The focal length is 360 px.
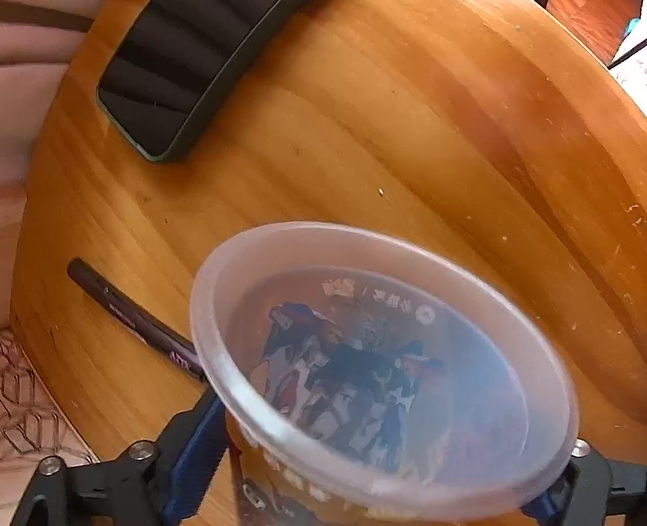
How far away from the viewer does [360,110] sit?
11.5 cm

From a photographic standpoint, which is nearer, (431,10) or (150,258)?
(431,10)

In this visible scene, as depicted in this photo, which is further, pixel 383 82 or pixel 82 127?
pixel 82 127

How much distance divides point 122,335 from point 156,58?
146 mm

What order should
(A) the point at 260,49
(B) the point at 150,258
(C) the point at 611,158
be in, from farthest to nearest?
1. (B) the point at 150,258
2. (A) the point at 260,49
3. (C) the point at 611,158

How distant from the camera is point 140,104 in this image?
127 millimetres

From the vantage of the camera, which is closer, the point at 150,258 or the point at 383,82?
the point at 383,82

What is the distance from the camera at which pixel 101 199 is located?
16.2cm

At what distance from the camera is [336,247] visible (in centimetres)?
11.0

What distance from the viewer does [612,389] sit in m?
0.103

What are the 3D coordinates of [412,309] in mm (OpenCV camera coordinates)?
(28, 15, 111)

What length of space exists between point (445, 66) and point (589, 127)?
0.055 m

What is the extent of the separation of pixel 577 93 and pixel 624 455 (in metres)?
0.162

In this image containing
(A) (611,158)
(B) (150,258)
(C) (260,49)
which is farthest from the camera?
(B) (150,258)

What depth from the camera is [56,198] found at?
17.8cm

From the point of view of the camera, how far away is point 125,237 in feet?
0.529

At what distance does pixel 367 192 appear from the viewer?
4.73 inches

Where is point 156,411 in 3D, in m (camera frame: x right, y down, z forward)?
(-0.102, 0.087, 0.183)

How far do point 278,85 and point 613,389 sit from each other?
7.13 inches

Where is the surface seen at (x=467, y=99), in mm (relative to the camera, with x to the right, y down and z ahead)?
(47, -56, 103)

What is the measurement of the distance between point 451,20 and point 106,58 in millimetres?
174

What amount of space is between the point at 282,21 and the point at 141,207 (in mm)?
104

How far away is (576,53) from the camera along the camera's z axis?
0.085m
